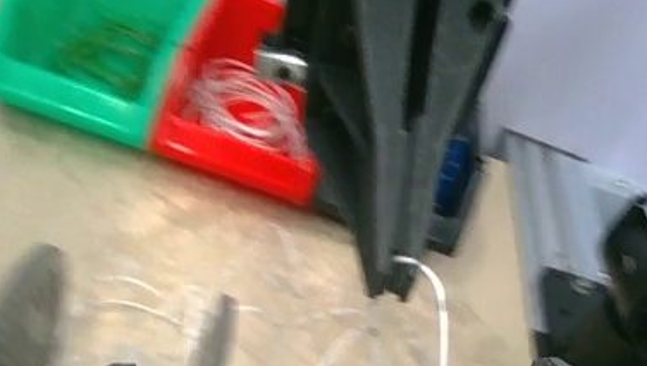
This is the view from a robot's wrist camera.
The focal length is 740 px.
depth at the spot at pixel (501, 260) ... 61.4 centimeters.
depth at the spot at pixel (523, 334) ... 55.6 centimeters.
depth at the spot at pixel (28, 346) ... 25.8 centimeters.
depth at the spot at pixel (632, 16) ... 67.1 centimeters.
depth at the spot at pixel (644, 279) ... 44.5 centimeters.
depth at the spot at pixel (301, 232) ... 55.9 centimeters.
